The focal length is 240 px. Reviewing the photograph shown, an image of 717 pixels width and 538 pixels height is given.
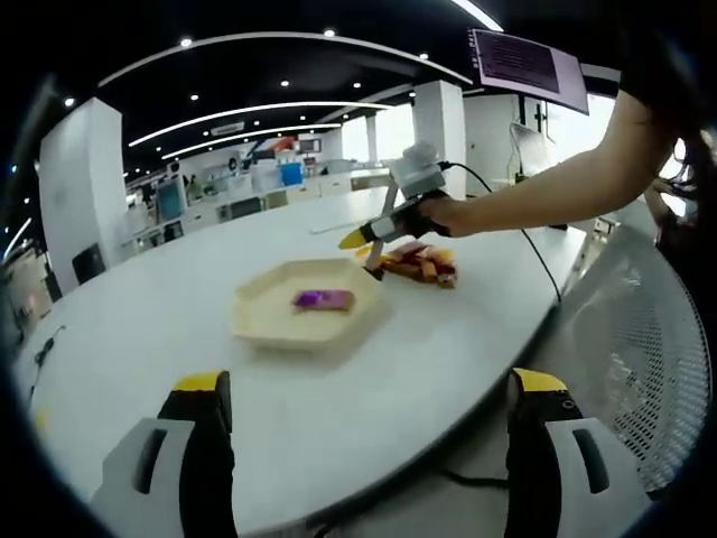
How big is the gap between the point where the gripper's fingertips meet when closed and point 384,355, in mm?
122

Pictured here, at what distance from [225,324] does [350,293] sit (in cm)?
19.2

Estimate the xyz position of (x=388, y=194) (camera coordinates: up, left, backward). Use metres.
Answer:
(0.117, -0.030, -0.342)

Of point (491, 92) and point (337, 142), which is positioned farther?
point (337, 142)

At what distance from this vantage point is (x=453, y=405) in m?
0.175

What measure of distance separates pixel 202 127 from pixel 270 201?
4.008 metres

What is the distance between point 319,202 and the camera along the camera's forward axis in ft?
3.606

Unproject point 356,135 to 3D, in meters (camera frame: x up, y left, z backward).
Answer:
(3.554, 0.303, -5.392)

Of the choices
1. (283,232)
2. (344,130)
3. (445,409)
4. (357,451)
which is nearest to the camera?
(357,451)

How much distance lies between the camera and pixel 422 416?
6.67 inches

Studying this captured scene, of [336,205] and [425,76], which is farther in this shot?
[425,76]

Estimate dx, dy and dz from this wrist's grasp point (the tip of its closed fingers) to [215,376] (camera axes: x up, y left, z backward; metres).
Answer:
(0.004, 0.066, 0.042)

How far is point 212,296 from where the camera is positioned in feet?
1.204

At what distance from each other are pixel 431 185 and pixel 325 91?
548.7cm

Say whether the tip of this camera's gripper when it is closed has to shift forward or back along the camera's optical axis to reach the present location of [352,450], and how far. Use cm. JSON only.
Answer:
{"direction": "forward", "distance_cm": 2.1}

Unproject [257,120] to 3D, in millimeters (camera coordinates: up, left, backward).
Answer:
(4073, 2991, -4867)

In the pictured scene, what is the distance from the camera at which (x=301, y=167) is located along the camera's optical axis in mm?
2398

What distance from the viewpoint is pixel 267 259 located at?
50.0cm

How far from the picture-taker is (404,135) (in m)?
4.931

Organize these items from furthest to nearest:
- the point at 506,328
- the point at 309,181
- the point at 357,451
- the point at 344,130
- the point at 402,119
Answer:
the point at 344,130
the point at 402,119
the point at 309,181
the point at 506,328
the point at 357,451

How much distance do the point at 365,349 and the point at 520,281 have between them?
0.285 m

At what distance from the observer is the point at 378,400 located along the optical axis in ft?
0.618

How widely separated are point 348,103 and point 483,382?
20.754 feet

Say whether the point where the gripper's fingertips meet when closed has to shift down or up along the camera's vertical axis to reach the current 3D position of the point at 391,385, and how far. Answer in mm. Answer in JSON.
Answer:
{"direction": "down", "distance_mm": 55}

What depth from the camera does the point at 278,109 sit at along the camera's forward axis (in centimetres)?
458.1

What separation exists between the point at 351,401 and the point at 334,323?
0.359ft
